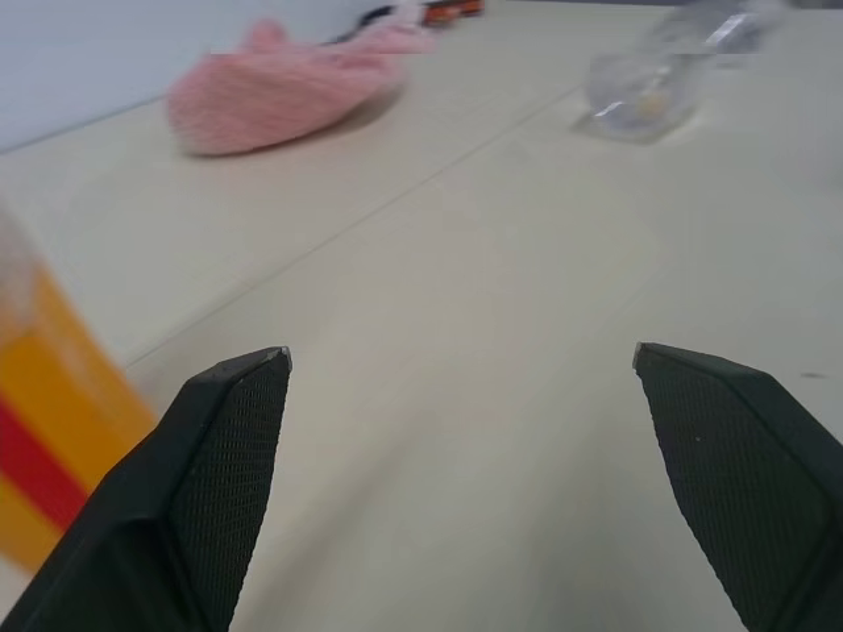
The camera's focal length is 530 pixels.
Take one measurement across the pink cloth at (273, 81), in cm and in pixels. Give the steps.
True span ≈ 21.4 cm
Endpoints: (172, 125), (410, 23)
Span in the image = sqrt((410 - 172)^2 + (125 - 23)^2) = 259 px
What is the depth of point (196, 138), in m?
0.40
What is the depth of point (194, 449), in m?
0.06
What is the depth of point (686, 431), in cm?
8.5
